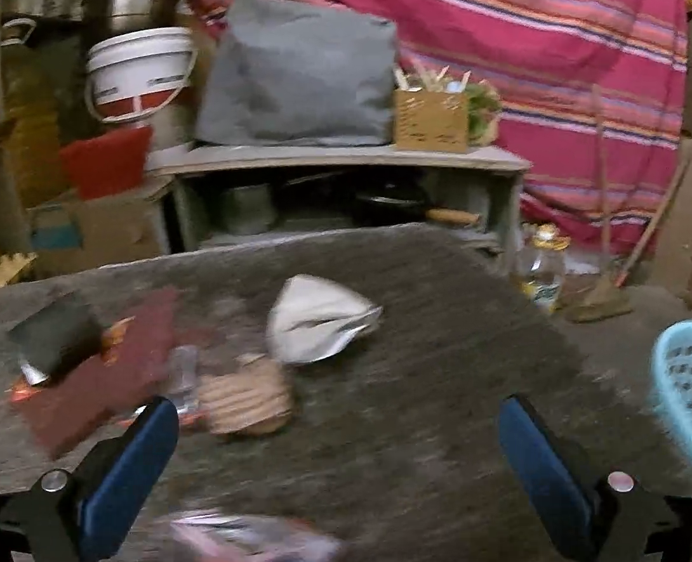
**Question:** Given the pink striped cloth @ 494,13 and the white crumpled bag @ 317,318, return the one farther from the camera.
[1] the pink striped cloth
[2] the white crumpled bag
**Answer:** 1

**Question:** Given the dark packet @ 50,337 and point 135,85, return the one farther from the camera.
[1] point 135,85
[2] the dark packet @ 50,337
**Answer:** 1

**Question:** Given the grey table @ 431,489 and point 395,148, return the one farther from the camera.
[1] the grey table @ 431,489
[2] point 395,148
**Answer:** 2

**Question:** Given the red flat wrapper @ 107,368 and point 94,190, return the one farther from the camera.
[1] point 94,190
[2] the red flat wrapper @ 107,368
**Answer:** 1

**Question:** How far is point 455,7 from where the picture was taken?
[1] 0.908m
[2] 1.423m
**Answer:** 1

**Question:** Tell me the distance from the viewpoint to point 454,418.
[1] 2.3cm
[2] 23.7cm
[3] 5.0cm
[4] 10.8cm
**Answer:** 2

